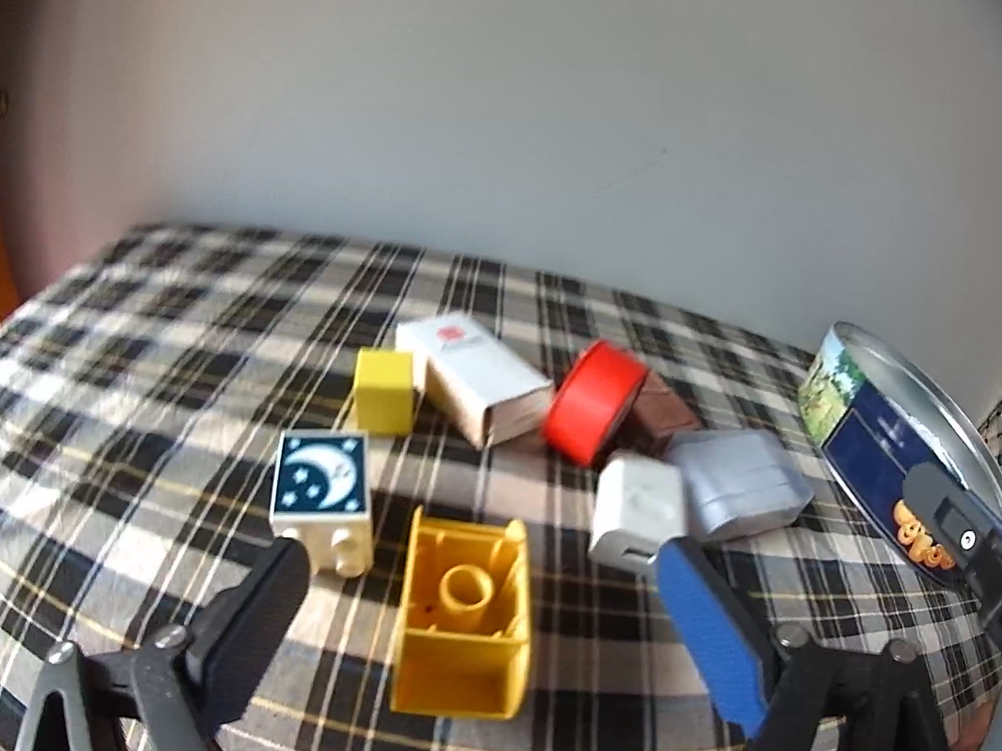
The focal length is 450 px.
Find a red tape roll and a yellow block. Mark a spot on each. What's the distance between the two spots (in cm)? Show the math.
Red tape roll: at (594, 398), depth ≈ 17.7 cm
Yellow block: at (464, 623), depth ≈ 10.9 cm
Offset across the image ≈ 8.0 cm
Depth offset = 17.7 − 10.9 = 6.8 cm
Distance = √(offset across the image² + depth offset²) = √(8.0² + 6.8²) = 10.5 cm
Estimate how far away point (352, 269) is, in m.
0.321
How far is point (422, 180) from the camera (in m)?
0.347
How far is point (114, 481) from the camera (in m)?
0.145
